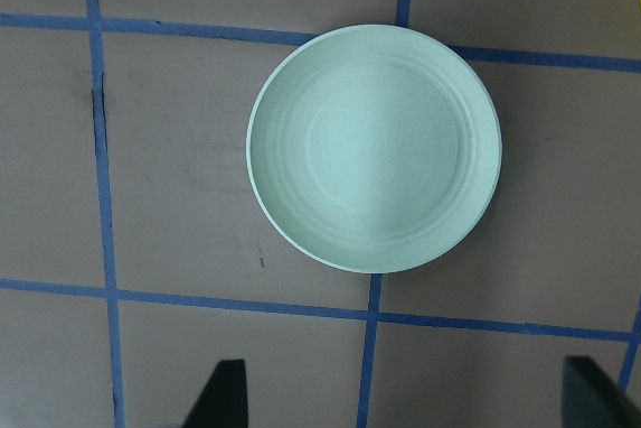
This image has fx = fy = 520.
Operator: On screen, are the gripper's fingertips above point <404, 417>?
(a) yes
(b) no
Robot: a
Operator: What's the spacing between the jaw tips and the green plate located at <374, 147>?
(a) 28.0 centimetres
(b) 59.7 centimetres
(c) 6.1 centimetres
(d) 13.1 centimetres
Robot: a
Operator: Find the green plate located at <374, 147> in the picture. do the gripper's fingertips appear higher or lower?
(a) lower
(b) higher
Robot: a
